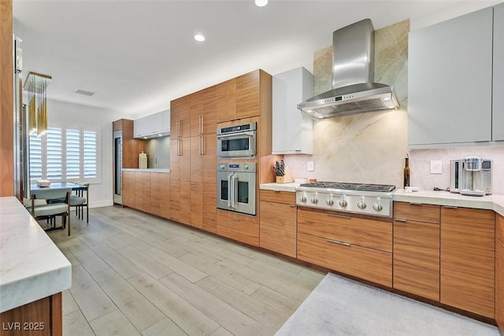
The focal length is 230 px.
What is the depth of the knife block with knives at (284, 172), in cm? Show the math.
Endpoints: (282, 158), (282, 183)
Actual size ≈ 32.3 cm
Size in the image = 183 − 158 = 25 px
Depth = focal length × actual size / size in the image = 230 × 32.3 / 25 = 297.2 cm
